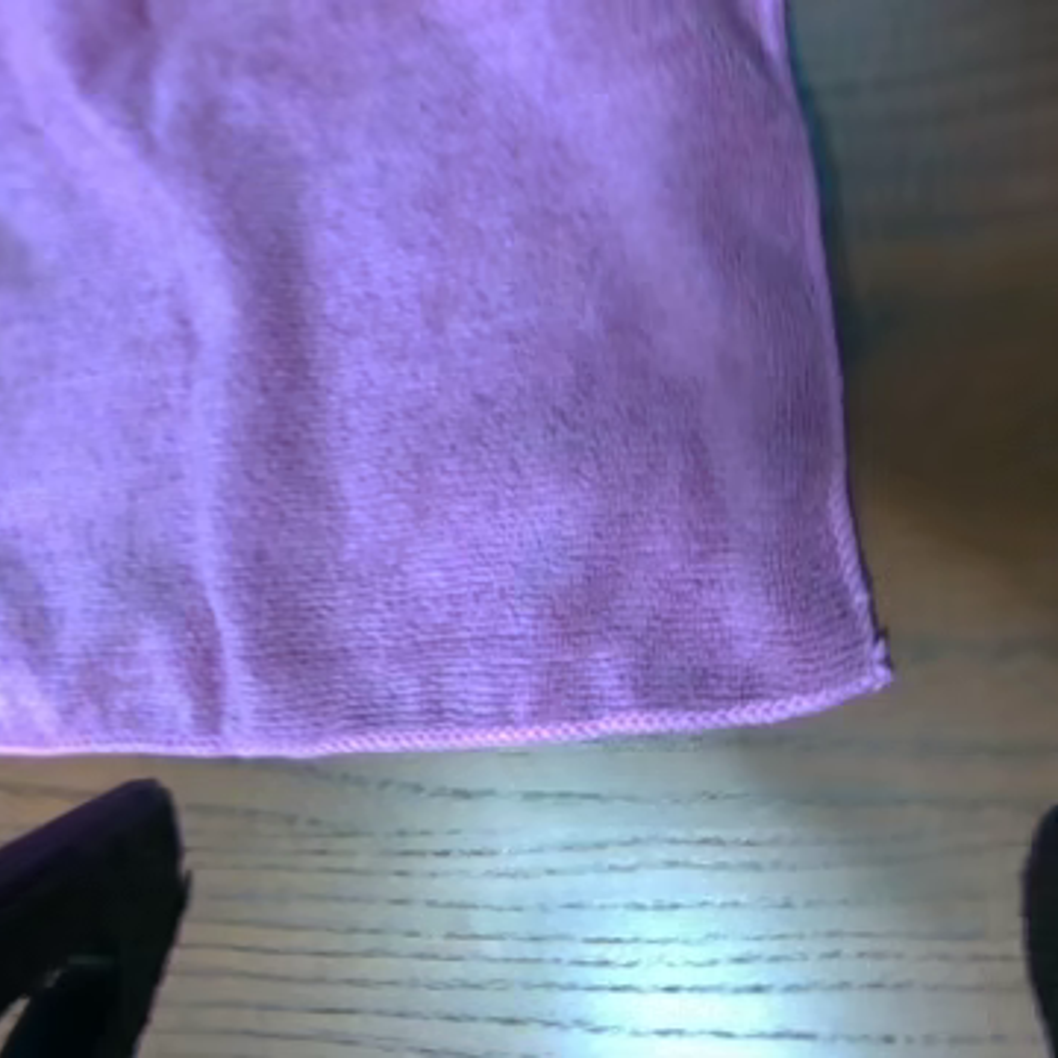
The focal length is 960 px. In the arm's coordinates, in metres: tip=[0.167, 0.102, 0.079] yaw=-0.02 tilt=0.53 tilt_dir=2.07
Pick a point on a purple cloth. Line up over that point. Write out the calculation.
Purple cloth: at (286, 401)
Spot straight below the gripper: (729, 726)
Offset right in the picture ≈ -0.096 m
Offset up in the picture ≈ 0.063 m
Picture right, in the arm's axes = (cos(yaw), sin(yaw)) = (cos(-0.02), sin(-0.02)) = (1.000, -0.020)
Picture up, in the arm's axes = (-sin(yaw), cos(yaw)) = (0.020, 1.000)
Move = offset right × picture right + offset up × picture up = -0.096 × (1.000, -0.020) + 0.063 × (0.020, 1.000) = (-0.095, 0.065) m
New position = tip + move = (0.167, 0.102) + (-0.095, 0.065) = (0.072, 0.167) m
Distance to move = √((-0.095)² + 0.065²) = 0.115 m
Lined up before moving (within 0.02 m)? 0.115 ≥ 0.02, so no
